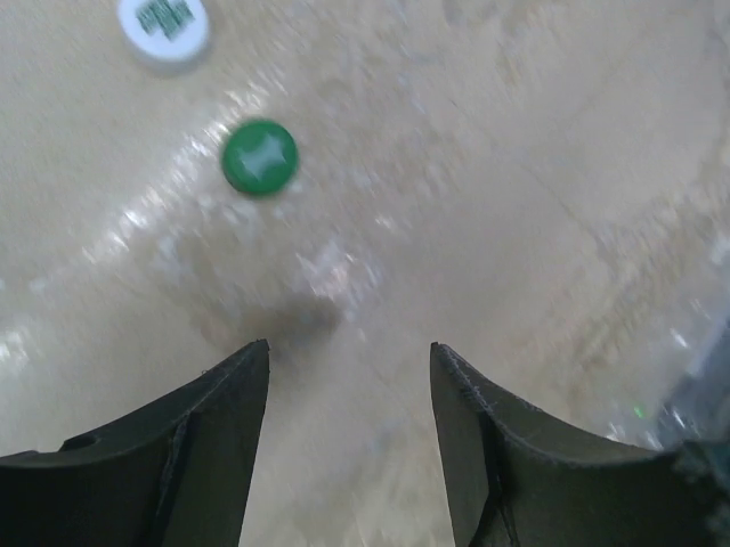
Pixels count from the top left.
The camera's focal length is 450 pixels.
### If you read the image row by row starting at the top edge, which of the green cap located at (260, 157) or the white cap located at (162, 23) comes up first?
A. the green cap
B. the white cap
B

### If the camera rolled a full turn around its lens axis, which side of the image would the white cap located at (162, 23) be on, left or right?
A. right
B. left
B

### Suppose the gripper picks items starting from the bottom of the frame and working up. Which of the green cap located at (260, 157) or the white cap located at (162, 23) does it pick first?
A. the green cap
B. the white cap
A

